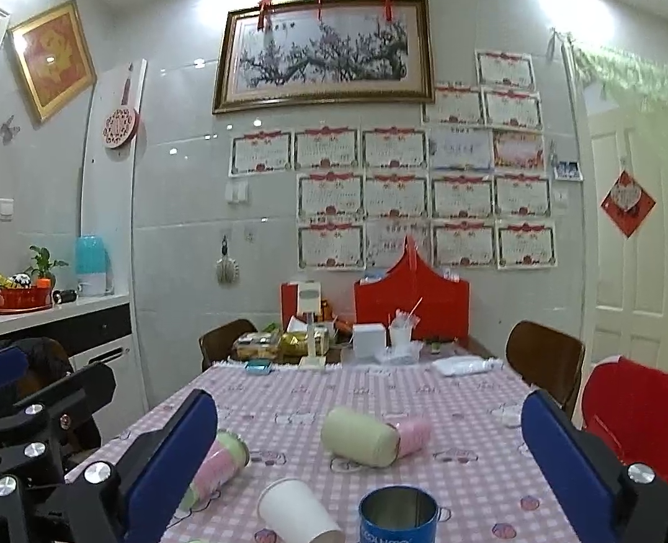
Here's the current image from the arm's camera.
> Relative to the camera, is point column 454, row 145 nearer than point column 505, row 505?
no
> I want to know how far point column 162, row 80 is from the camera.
1.62 metres or so.
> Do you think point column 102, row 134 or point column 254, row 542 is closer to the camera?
Point column 254, row 542 is the nearer one.
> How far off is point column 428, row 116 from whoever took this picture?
It's about 1.49 metres away.
